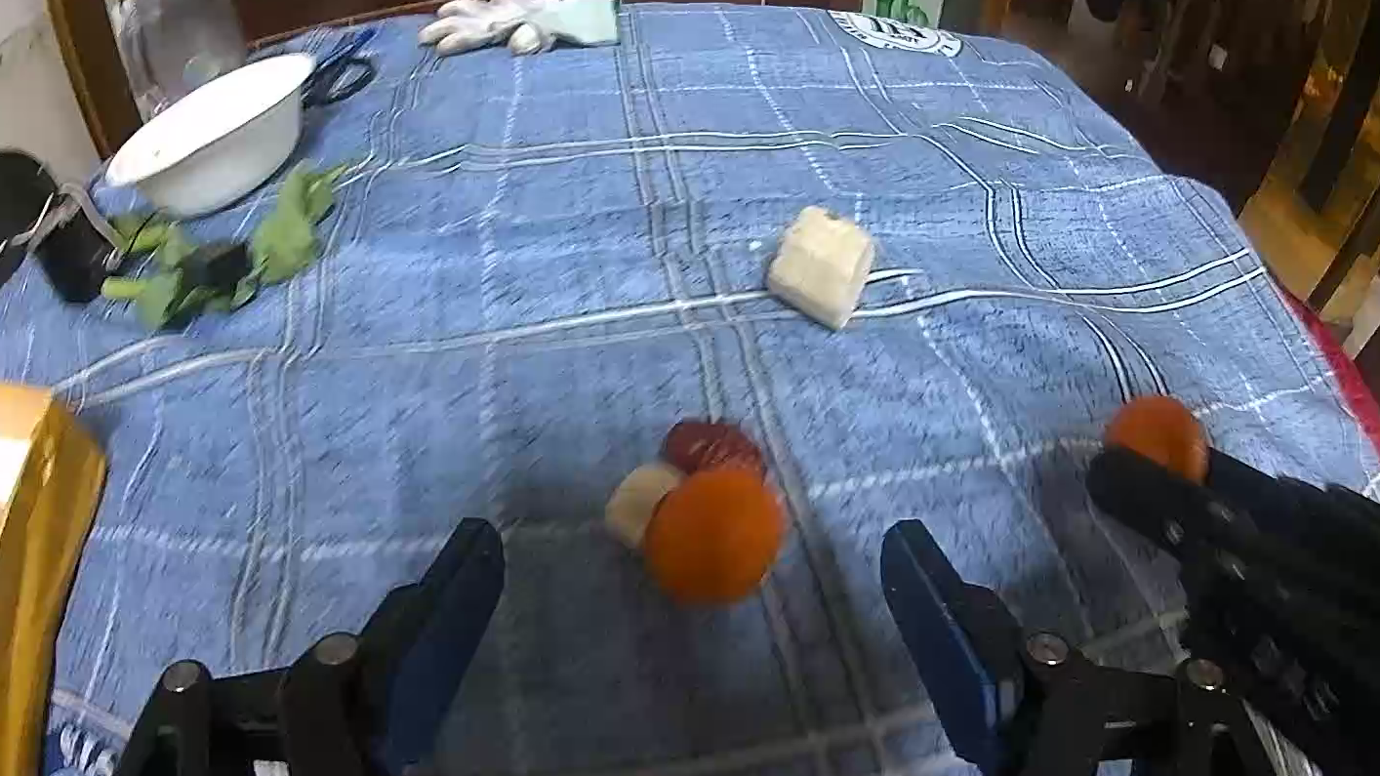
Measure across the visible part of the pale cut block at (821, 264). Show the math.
Physical size: about 3.7 cm
Edge pixels: (800, 313), (843, 218)
Apparent size = sqrt((843 - 800)^2 + (313 - 218)^2) = 104 px
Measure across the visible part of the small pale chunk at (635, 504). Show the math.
Physical size: about 2.3 cm
Edge pixels: (616, 537), (662, 461)
Apparent size = sqrt((662 - 616)^2 + (537 - 461)^2) = 89 px
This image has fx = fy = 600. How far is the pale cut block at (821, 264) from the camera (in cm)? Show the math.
Distance from the camera = focal length * physical size / apparent size = 600 * 3.7 / 104 = 21.3 cm
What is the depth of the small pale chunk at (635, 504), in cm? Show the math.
Distance from the camera = focal length * physical size / apparent size = 600 * 2.3 / 89 = 15.5 cm
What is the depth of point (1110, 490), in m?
0.132
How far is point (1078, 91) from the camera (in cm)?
41.0
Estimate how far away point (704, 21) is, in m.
0.430
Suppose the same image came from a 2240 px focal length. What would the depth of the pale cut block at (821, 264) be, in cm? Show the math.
Distance from the camera = focal length * physical size / apparent size = 2240 * 3.7 / 104 = 79.7 cm
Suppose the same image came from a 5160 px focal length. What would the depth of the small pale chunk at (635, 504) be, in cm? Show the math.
Distance from the camera = focal length * physical size / apparent size = 5160 * 2.3 / 89 = 133.3 cm
